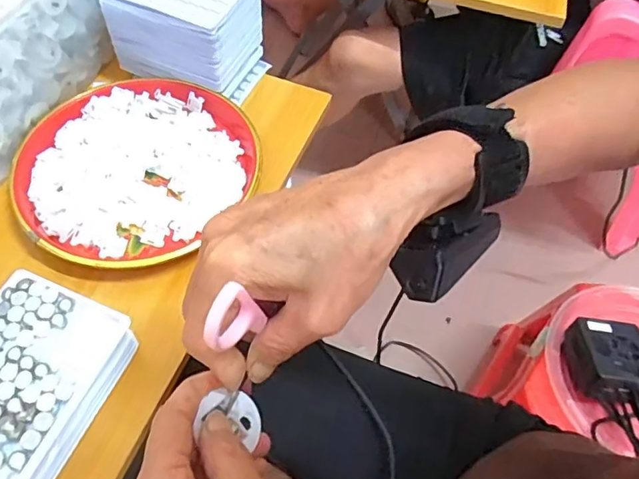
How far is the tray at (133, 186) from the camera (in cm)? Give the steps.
Edge pixels: (11, 173), (258, 173)
True size ~ 23.2 cm
Apparent size = 258 - 11 = 247 px
Focal length ~ 530 px
Depth = focal length * true size / apparent size = 530 * 23.2 / 247 = 49.8 cm
